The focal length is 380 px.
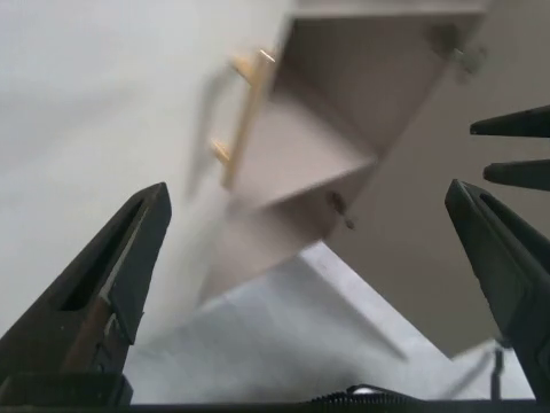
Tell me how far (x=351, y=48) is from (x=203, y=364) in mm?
697

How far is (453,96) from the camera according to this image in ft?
2.00

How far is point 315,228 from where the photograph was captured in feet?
3.08

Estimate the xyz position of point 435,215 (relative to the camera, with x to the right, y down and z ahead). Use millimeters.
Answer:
(312, 16, 711)

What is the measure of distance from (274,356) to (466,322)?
41.3 cm

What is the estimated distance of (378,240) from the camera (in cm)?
83.9

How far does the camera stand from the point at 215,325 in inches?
32.20

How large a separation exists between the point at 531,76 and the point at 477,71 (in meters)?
0.07

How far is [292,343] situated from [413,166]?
1.531 feet

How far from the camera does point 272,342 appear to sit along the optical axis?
0.83 metres

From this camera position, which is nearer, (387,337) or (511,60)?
(511,60)

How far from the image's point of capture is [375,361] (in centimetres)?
89.3

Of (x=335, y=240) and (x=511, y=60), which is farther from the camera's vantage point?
(x=335, y=240)

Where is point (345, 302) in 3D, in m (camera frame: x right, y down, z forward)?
(0.181, 0.243, 0.940)

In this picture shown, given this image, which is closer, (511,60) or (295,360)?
(511,60)

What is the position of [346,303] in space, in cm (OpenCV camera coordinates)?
(18.3, 24.6, 93.9)

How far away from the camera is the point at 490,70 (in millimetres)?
550

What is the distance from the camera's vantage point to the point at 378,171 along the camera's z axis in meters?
0.77

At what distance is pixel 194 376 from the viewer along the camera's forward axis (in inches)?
29.49

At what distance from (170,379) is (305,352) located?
0.973 ft

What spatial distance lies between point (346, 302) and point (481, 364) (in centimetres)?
45.3
